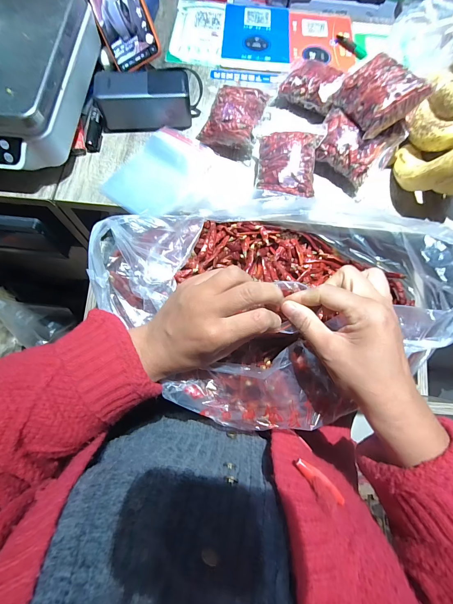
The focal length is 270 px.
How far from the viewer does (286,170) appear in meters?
0.339

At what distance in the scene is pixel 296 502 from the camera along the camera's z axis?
20.2 cm

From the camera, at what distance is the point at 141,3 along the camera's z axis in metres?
0.376

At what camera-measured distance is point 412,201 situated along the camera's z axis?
1.278 feet

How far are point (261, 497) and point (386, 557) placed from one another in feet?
0.338

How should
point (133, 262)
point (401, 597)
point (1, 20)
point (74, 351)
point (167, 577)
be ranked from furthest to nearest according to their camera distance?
point (1, 20) → point (133, 262) → point (74, 351) → point (401, 597) → point (167, 577)

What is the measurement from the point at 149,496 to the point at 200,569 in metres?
0.052

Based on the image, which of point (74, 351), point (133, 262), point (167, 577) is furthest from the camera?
point (133, 262)

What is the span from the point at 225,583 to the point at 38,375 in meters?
0.210

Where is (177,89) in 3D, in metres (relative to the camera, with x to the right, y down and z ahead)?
(-0.068, -0.294, 0.369)

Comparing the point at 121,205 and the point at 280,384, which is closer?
the point at 280,384

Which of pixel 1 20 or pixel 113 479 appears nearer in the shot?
pixel 113 479

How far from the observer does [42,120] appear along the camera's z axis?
30.6cm

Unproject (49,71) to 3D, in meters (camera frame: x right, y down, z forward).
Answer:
(-0.204, -0.265, 0.307)

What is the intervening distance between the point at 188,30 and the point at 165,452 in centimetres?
66.1

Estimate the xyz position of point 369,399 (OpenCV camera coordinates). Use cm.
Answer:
(11.4, 7.7, 21.2)

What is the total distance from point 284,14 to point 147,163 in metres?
0.415

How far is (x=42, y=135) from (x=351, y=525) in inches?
19.59

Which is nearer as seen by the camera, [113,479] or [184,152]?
[113,479]

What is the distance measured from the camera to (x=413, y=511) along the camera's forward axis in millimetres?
217

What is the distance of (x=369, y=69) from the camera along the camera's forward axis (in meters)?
0.338

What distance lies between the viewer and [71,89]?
34.8 cm

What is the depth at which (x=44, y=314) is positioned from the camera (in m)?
0.704
